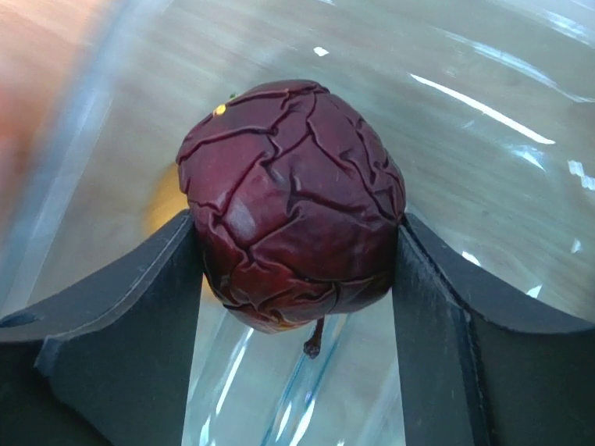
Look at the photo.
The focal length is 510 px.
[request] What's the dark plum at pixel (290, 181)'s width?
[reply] Approximately 0.059 m.
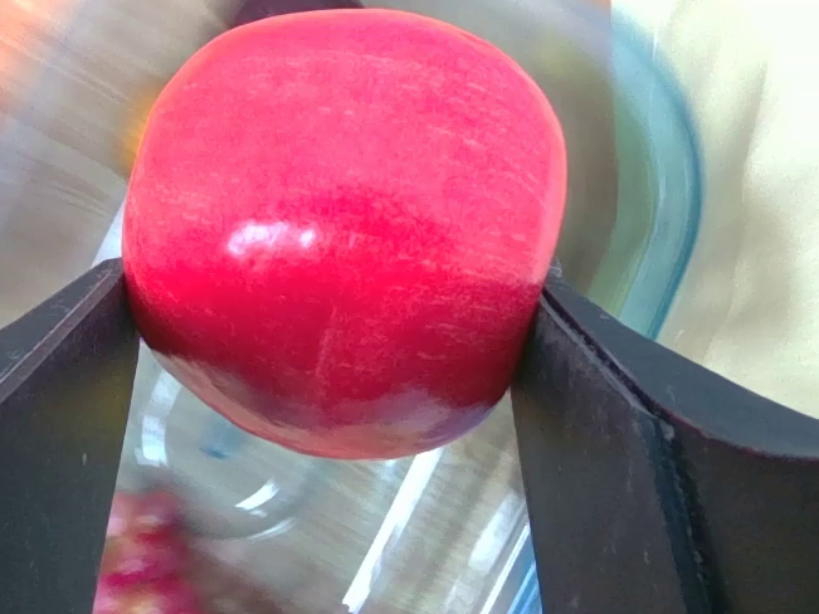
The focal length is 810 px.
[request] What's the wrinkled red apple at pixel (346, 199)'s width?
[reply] Approximately 0.064 m.
